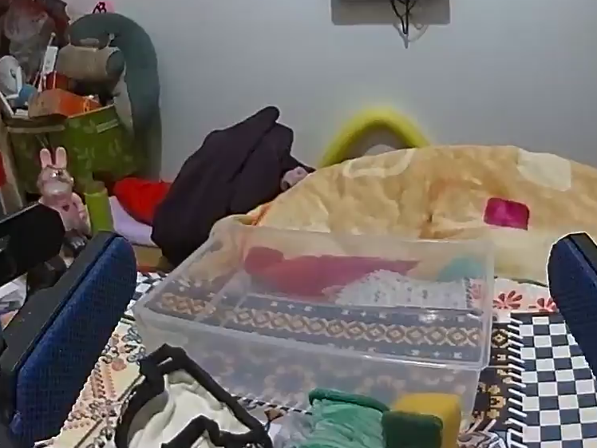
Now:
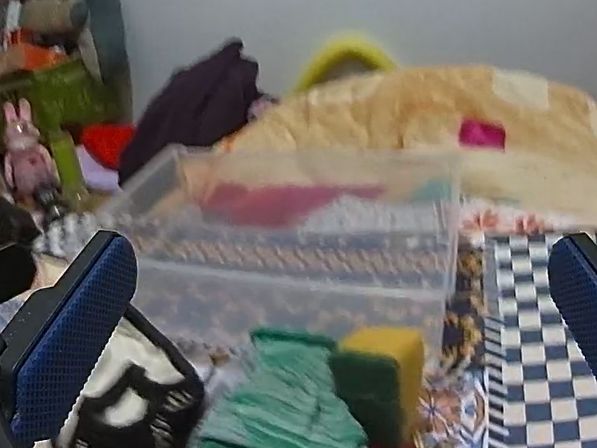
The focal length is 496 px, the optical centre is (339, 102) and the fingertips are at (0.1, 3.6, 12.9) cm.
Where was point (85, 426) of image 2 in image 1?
out of view
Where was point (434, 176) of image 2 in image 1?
[462, 253]
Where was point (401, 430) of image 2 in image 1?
out of view
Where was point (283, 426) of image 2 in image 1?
out of view
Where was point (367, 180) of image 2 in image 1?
[399, 254]
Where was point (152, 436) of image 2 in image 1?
out of view
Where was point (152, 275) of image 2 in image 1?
[206, 337]
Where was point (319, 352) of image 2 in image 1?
[372, 413]
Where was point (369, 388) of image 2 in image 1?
[414, 443]
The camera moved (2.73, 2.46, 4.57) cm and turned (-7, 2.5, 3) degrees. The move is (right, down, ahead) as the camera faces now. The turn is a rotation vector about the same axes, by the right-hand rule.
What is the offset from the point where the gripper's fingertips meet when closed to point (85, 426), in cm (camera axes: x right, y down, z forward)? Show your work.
In image 1: out of view, so can't triangulate
Estimated depth ≈ 16.9 cm
Right of the camera ≈ -11.7 cm
Down from the camera ≈ 14.9 cm
From the fingertips = (right, down, depth) - fingertips = (-11.7, 14.9, 16.9) - (0.1, 3.6, 12.9) = (-11.8, 11.3, 4.0) cm
Between the fingers? no
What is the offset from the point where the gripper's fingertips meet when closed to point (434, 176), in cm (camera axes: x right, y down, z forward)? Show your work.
In image 1: (462, 253)
Lens distortion: too large to triangulate
Estimated depth ≈ 38.1 cm
Right of the camera ≈ 7.4 cm
Down from the camera ≈ 5.8 cm
From the fingertips = (right, down, depth) - fingertips = (7.4, 5.8, 38.1) - (0.1, 3.6, 12.9) = (7.3, 2.2, 25.2) cm
Between the fingers? no
